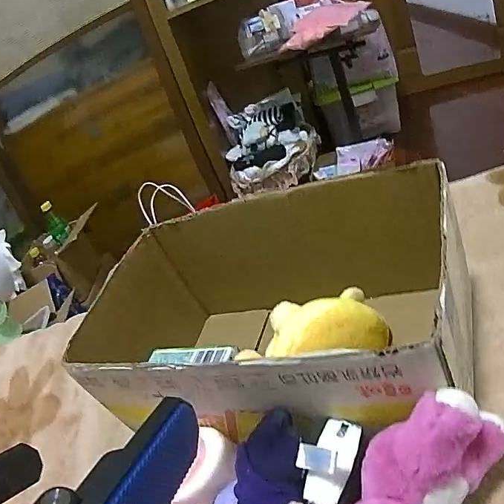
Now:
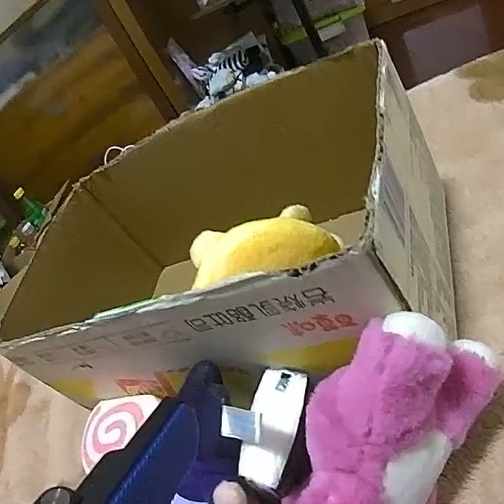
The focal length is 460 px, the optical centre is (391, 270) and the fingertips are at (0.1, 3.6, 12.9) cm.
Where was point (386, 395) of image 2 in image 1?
[433, 445]
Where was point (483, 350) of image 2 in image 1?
[499, 420]
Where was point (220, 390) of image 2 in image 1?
[296, 431]
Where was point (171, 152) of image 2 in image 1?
[241, 221]
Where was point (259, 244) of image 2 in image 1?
[329, 319]
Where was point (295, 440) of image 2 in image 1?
[350, 475]
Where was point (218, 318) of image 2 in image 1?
[308, 377]
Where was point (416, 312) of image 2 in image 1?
[459, 389]
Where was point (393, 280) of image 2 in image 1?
[447, 365]
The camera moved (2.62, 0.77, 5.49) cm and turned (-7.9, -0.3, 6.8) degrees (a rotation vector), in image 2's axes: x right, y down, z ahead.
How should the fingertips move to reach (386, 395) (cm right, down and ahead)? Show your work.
In image 1: (433, 445)
Lens distortion: small
Corrected for the turn = (433, 445) rotated by (7.9, 0.3, -6.8) degrees = (450, 370)
Disparity in x = 450 - 386 = 64 px
Pixels from centre = 450 - 391 = 59 px
Depth = (focal length * move right - pixels from centre * move ahead) / disparity = (460 * 2.62 - 59 * 5.49) / 64 = (1205.2 - 323.91) / 64 = 881.29 / 64 = 13.8 cm
Right of the camera ≈ -0.2 cm
Down from the camera ≈ 3.9 cm
From the fingertips = (right, down, depth) - fingertips = (-0.2, 3.9, 13.8) - (0.1, 3.6, 12.9) = (-0.3, 0.3, 0.9) cm
Would closing now pinch that exact spot? maybe
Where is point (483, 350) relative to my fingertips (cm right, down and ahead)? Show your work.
In image 1: (499, 420)
Lens distortion: too large to triangulate
Depth by eye ≈ 16.1 cm
Right of the camera = (x - centre x) * depth / focal length = (483 - 391) * 16.1 / 460 = 3.2 cm
Down from the camera = (y - centre y) * depth / focal length = (350 - 270) * 16.1 / 460 = 2.8 cm
From the fingertips = (right, down, depth) - fingertips = (3.2, 2.8, 16.1) - (0.1, 3.6, 12.9) = (3.1, -0.8, 3.2) cm
Would closing now pinch that exact spot? no
